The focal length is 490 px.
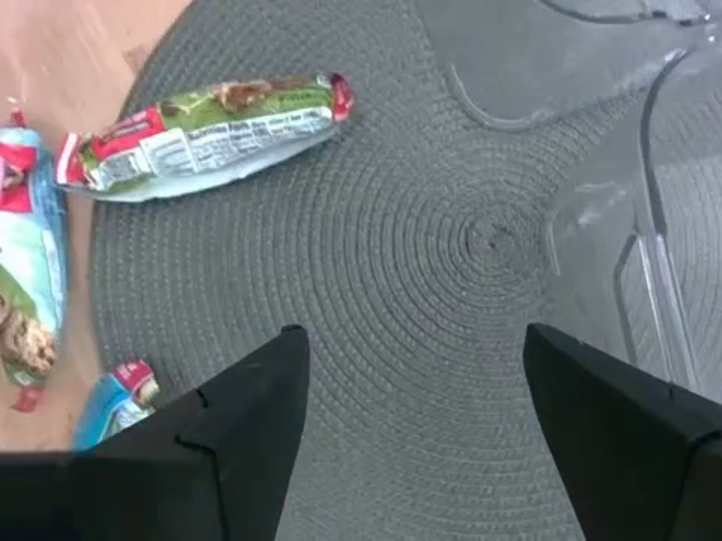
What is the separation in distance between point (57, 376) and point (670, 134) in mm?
311

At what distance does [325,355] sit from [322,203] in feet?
0.232

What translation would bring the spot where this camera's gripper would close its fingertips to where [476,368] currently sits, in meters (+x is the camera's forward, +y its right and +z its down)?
(0.114, 0.037, 0.027)

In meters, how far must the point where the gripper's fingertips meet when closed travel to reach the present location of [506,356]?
0.127

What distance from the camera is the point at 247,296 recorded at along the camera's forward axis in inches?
9.02

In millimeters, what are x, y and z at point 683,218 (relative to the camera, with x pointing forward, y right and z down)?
(225, 154, -25)

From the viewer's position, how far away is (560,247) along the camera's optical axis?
226 millimetres

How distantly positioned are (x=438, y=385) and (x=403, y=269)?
0.182 feet

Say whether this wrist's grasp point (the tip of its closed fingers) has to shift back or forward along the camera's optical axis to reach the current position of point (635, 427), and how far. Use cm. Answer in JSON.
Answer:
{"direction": "back", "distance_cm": 4.3}

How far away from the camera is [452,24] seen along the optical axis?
0.239m

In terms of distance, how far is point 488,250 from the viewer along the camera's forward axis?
8.96 inches

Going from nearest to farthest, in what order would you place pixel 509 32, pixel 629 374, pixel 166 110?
pixel 629 374 < pixel 166 110 < pixel 509 32

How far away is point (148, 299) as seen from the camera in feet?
0.757

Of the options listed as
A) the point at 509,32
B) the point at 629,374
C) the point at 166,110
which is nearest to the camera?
the point at 629,374

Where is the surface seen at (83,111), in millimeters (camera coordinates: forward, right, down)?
(241, -134, -77)

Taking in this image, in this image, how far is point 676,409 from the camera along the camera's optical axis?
0.064 metres

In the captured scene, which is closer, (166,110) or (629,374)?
(629,374)

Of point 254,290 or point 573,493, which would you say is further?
point 254,290

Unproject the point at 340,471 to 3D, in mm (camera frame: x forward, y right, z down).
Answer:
(221, -9, 90)

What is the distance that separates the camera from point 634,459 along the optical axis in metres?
0.067

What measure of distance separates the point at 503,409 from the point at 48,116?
10.10 inches

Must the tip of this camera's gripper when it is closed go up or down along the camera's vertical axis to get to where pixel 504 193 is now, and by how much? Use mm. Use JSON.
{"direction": "up", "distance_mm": 55}

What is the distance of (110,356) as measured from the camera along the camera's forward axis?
0.229 m

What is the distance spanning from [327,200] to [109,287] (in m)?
0.109

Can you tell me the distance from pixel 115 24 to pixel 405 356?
0.215m

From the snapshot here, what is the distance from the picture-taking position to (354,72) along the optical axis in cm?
23.8
